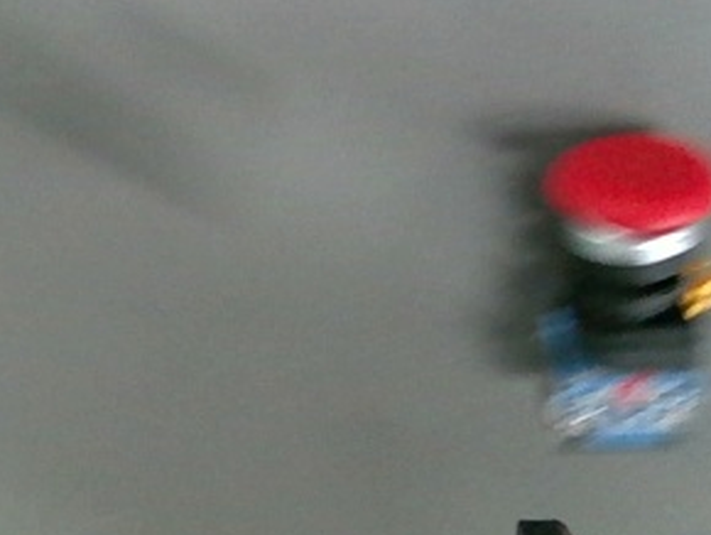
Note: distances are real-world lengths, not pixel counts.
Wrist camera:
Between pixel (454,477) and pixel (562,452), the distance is 34 mm.
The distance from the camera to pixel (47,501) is 313 mm.
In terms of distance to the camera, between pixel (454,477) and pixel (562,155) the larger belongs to pixel (454,477).
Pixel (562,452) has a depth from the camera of 295 mm.
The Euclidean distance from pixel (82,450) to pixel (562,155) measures 174 mm.
